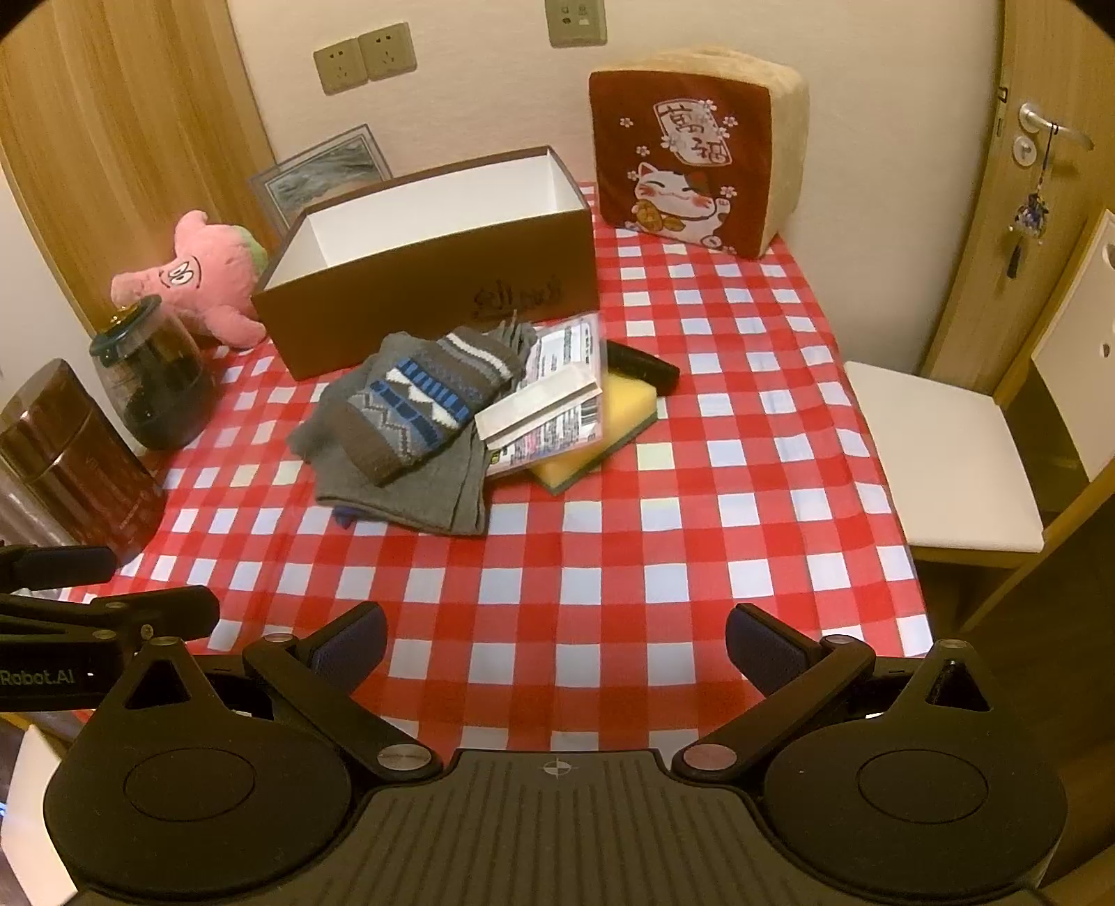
Input: In the picture, would the patterned knit sock be moved right or left to get to the pink plush toy?
Output: left
Input: In the photo, is the pink plush toy right or left of the brown box at (481, 240)?
Output: left
Input: On screen, must the patterned knit sock move down or up to reach the brown box at (481, 240)?
Output: up
